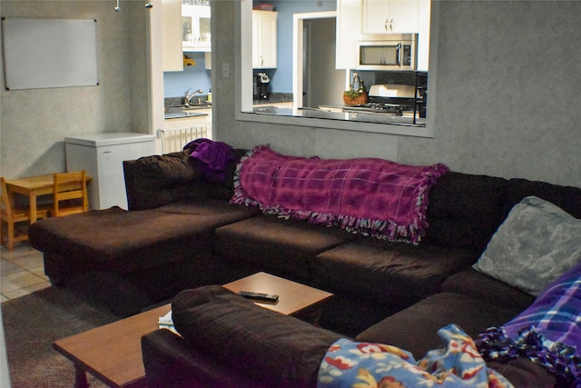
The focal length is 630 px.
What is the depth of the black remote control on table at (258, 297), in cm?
276.2
